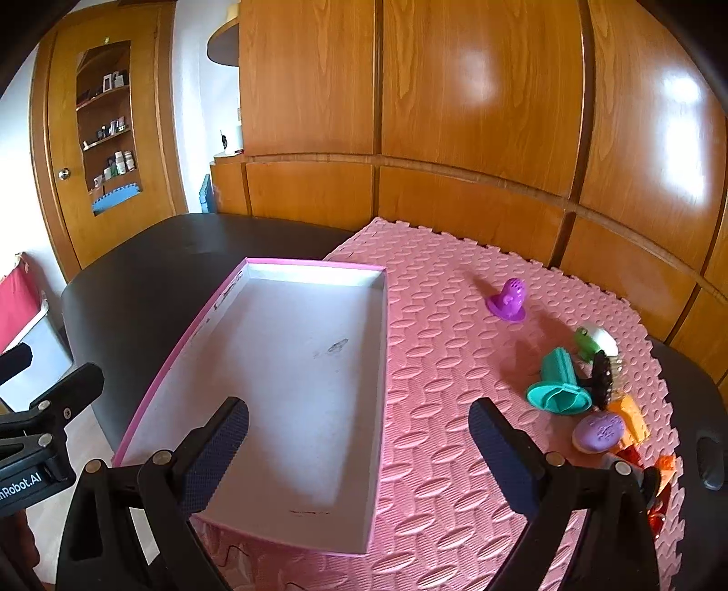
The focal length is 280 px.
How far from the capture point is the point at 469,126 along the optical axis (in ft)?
1.223

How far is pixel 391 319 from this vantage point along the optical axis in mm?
314

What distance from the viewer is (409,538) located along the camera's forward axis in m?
0.141

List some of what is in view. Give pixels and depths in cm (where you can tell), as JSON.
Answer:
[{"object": "purple toy", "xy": [510, 301], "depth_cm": 30.9}, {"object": "lilac disc", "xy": [599, 432]}, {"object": "teal cup-like toy", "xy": [558, 387], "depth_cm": 19.7}, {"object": "green-and-white toy", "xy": [594, 340], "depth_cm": 22.7}, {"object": "empty pink-rimmed white box", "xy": [291, 364], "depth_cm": 25.2}, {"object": "pink foam mat", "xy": [455, 346], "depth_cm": 28.5}]

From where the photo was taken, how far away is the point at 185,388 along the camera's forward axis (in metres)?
0.220

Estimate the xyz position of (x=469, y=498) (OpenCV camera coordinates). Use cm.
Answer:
(8.1, 13.3, 16.2)

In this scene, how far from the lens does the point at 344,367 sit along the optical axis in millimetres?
253

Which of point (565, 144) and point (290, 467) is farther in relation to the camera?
point (565, 144)

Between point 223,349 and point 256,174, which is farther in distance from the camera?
point 256,174

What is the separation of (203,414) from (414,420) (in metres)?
0.179

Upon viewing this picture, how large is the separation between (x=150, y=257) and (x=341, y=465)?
0.665 metres

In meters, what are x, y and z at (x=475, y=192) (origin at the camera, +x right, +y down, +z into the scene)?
(0.214, -0.227, 0.443)

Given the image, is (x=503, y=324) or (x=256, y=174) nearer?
(x=503, y=324)

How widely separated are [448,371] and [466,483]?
0.113 m

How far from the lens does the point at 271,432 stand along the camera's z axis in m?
0.198

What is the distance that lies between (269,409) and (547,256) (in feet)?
1.727

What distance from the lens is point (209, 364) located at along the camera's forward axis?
0.803 feet

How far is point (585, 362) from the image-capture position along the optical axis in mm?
261
